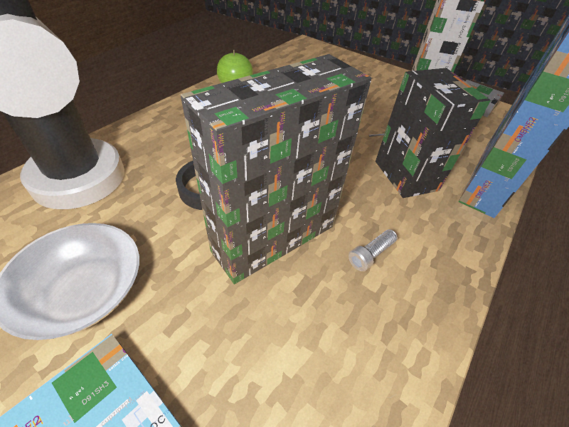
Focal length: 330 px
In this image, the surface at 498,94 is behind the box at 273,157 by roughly 41.8 cm.
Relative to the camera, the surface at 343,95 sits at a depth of 29.7 cm.
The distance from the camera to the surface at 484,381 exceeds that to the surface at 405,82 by 61.5 cm.
